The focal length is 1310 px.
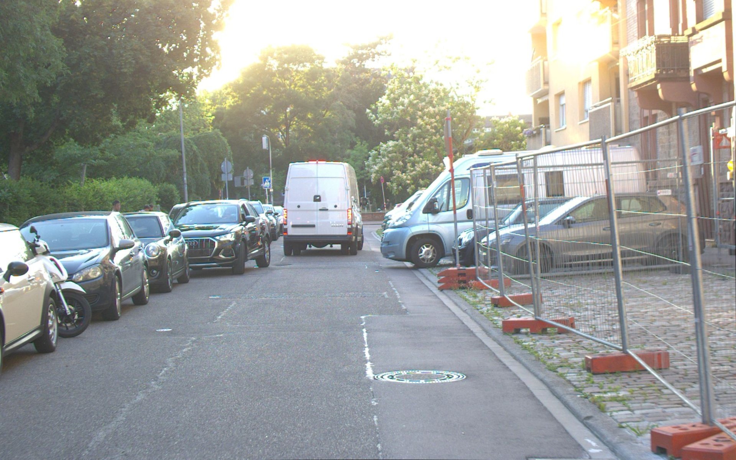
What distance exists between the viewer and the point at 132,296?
18081mm

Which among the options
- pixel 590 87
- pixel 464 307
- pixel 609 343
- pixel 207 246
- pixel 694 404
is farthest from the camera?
pixel 590 87

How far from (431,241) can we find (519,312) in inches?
452

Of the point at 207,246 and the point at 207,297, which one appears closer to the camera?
the point at 207,297

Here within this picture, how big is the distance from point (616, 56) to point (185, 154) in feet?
91.6

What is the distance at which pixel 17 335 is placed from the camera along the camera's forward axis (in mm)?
12196

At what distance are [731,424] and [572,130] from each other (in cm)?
4195

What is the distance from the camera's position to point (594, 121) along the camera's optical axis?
46463 mm

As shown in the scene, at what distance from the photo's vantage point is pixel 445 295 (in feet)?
70.7

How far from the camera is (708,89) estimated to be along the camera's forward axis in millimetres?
29366

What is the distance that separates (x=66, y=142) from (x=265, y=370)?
34205 millimetres

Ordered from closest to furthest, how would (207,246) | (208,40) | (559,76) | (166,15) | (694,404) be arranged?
(694,404), (207,246), (166,15), (208,40), (559,76)

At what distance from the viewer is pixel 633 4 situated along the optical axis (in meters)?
38.9

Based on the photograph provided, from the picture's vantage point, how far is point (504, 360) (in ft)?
42.5

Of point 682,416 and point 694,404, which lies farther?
point 682,416

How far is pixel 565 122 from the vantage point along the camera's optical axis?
5172cm

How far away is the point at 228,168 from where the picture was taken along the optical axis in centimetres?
7309

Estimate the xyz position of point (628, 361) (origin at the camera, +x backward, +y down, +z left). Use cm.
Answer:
(-1112, 114, -223)

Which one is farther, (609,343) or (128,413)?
(609,343)

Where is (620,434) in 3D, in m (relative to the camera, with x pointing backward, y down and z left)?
(-8.56, 1.35, -1.66)

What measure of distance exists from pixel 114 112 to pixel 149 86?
156 cm

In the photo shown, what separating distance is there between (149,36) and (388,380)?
85.7 ft

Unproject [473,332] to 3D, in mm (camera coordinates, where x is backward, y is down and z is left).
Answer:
(-15650, 1270, -1289)
